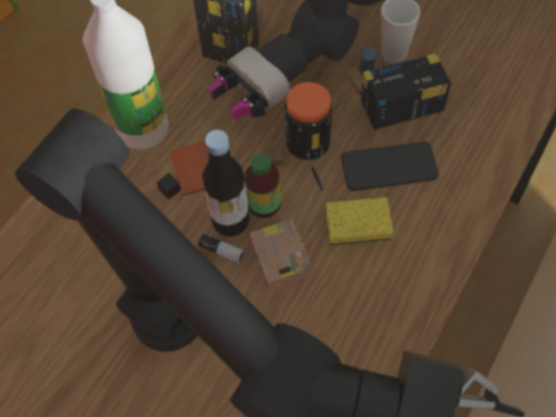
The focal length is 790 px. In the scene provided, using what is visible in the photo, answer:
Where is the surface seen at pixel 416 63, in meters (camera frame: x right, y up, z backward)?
(0.230, 0.241, -1.298)

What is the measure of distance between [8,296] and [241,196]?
1.268 ft

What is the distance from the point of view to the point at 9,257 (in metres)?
1.24

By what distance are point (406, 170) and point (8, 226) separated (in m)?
0.64

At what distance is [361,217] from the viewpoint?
122.4 centimetres

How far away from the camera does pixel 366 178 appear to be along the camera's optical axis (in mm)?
1277

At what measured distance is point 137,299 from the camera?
1.05 meters

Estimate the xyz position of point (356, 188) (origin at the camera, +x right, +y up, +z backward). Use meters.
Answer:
(0.128, 0.033, -1.269)

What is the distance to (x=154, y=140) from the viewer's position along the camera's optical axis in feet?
4.32

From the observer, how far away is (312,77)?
1389 millimetres

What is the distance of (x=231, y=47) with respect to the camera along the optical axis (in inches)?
53.60

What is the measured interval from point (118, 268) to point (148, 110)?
1.152 feet

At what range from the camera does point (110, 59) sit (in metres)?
1.12

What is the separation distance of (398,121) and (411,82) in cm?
7.9

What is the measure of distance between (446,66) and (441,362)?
0.73 meters

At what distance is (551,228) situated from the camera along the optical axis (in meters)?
2.19

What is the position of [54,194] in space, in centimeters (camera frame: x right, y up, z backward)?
(-22.9, 1.5, -81.8)

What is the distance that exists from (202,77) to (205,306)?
68.7 cm
